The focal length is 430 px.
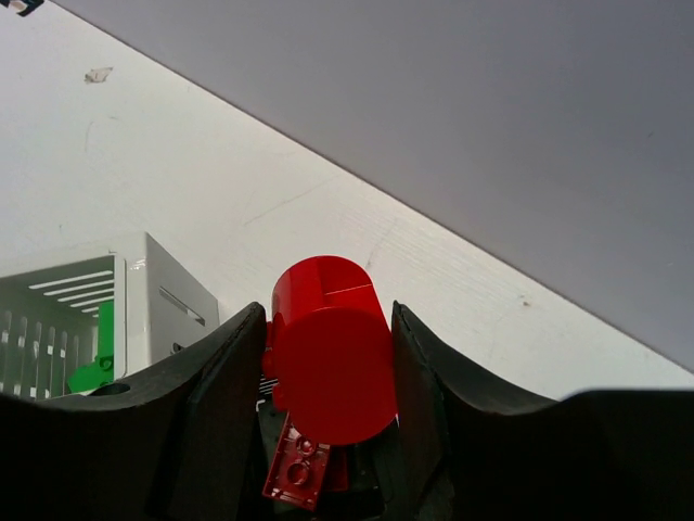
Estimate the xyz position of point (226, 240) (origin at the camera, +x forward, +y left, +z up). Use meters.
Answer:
(0.385, 0.110, 0.024)

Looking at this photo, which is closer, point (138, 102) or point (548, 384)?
point (548, 384)

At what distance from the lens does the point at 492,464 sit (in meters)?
0.053

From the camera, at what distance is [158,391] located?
74 mm

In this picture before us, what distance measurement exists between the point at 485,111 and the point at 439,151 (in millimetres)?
56

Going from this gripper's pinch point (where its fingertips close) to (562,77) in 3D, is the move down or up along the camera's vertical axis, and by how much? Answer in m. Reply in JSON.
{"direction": "up", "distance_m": 0.108}

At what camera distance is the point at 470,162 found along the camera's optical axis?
29.1 centimetres

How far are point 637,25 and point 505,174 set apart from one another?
11.7cm

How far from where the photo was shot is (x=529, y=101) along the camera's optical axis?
225 mm

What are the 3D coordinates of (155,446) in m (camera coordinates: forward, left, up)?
(0.061, 0.028, -0.026)

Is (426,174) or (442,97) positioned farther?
(426,174)

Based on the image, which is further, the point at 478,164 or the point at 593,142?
the point at 478,164

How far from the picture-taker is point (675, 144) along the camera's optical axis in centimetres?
19.5

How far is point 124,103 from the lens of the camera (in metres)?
0.455

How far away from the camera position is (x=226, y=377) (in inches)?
3.78

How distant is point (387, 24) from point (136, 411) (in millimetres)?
249

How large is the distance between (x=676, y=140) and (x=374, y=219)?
23.0cm

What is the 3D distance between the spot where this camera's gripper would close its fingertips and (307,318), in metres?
0.025

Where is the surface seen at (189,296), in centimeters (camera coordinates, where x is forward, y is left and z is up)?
(29.5, 11.0, -2.1)

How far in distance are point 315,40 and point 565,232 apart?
216mm

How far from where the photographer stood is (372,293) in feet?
0.451

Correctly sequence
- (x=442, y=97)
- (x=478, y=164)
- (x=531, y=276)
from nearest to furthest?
(x=442, y=97) < (x=478, y=164) < (x=531, y=276)

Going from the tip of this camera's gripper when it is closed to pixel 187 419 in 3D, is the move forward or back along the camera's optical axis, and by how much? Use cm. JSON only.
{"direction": "back", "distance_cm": 7.6}

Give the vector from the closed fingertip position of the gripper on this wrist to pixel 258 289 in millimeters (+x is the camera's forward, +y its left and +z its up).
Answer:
(216, 70, -3)

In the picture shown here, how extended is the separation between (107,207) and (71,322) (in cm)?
14.7

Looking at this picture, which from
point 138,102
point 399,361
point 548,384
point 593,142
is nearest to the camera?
point 399,361

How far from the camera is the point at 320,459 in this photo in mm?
207
